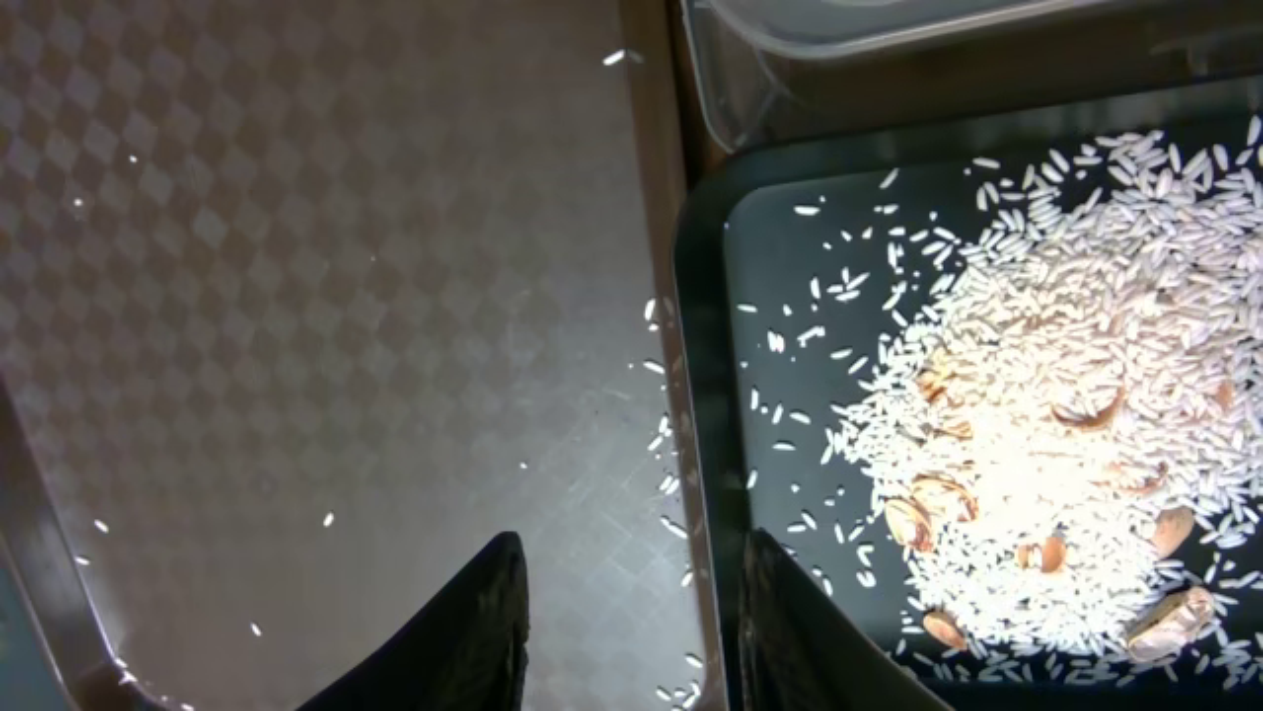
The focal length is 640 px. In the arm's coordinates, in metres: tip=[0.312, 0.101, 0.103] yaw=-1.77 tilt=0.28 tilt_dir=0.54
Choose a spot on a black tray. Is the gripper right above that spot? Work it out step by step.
Black tray: pixel (752, 253)
Spot straight below the gripper: (693, 389)
Offset right in the picture ≈ 0.016 m
Offset up in the picture ≈ 0.042 m
Picture right, in the arm's axes = (cos(yaw), sin(yaw)) = (cos(-1.77), sin(-1.77)) = (-0.198, -0.980)
Picture up, in the arm's axes = (-sin(yaw), cos(yaw)) = (0.980, -0.198)
Move = offset right * picture right + offset up * picture up = 0.016 * (-0.198, -0.980) + 0.042 * (0.980, -0.198) = (0.038, -0.024) m
Goal = tip + move = (0.312, 0.101) + (0.038, -0.024) = (0.350, 0.077) m
Distance to move = sqrt(0.038^2 + (-0.024)^2) = 0.045 m
Lined up (within 0.02 m)? 0.045 >= 0.02, so no
